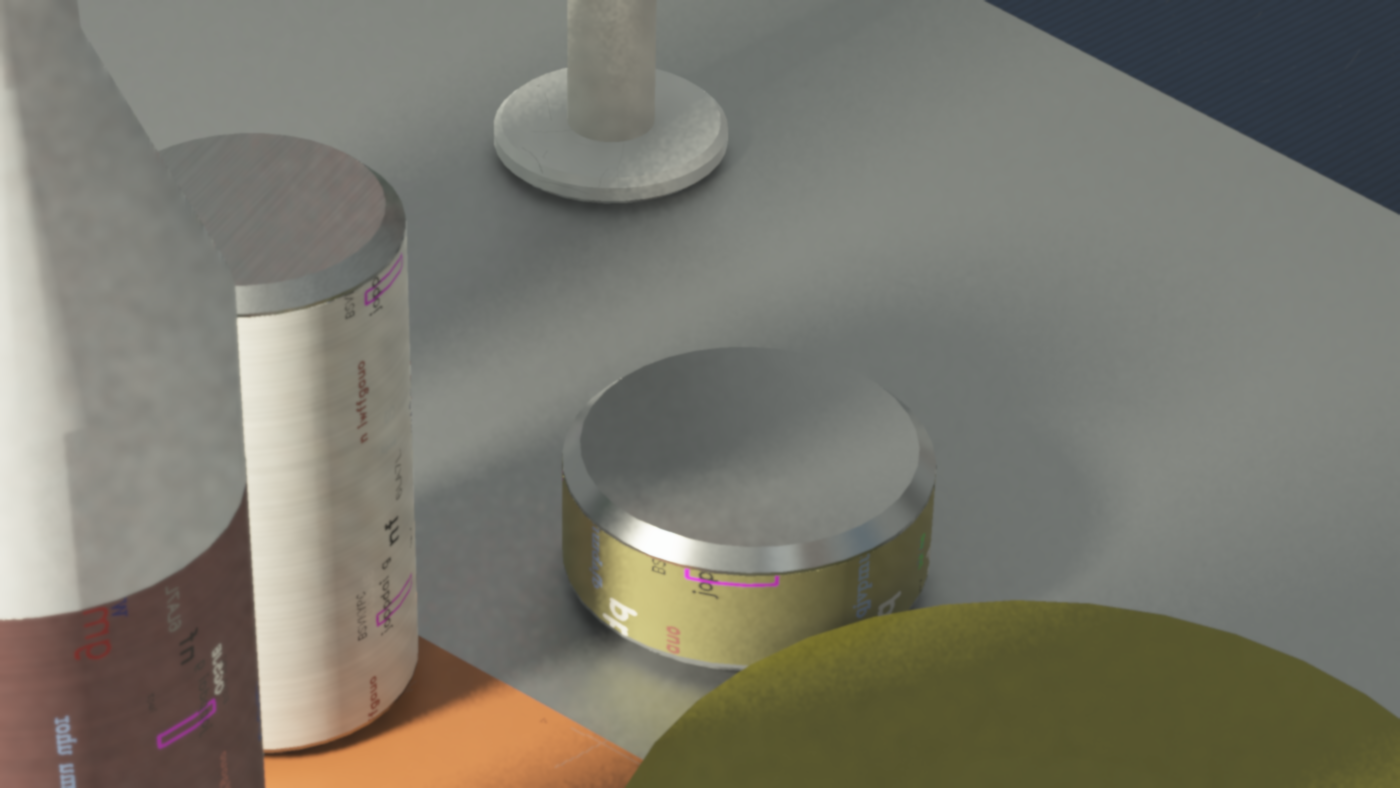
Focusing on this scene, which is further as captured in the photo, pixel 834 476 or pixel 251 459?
pixel 834 476

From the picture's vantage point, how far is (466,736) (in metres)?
0.83

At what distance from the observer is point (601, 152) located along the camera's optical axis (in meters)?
1.02

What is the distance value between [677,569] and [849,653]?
0.04 m

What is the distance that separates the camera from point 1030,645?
2.772ft

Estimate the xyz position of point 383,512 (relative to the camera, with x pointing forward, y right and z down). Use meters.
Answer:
(0.805, -0.067, 0.025)

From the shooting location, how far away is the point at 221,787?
673 millimetres

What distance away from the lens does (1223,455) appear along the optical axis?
926 mm

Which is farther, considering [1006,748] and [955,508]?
[955,508]

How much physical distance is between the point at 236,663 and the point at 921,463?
0.24 m

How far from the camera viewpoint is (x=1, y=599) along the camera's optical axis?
0.62m

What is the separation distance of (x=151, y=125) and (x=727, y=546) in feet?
0.91

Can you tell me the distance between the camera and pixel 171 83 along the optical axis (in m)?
1.06

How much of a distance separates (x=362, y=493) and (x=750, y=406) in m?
0.12

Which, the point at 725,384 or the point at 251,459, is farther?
the point at 725,384

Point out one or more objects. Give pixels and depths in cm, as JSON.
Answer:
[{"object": "can", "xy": [744, 503], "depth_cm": 84.9}]

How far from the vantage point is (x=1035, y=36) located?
1.09m

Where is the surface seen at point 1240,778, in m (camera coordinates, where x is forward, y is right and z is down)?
(0.819, 0.116, 0.082)
